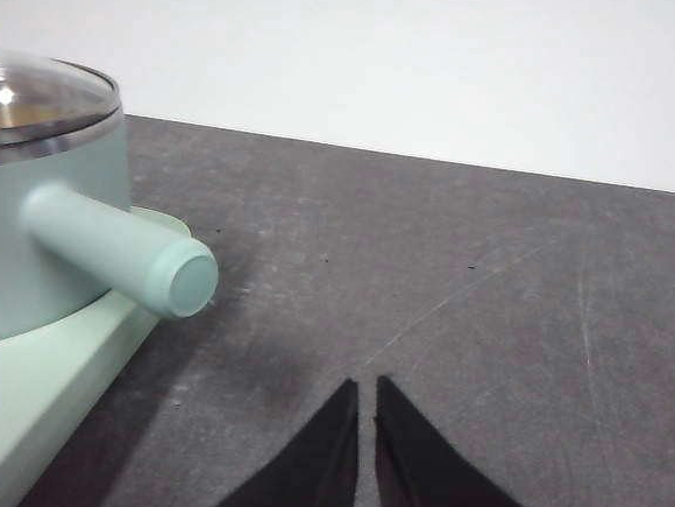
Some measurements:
The physical length of the pot handle comes to roughly 9 centimeters.
The true width of the pot handle is 3 centimeters.
Relative to the camera, the mint-green cylindrical steamer pot sits at a depth of 21 centimeters.
Between the pot handle and the lid, the one lying at greater depth is the lid.
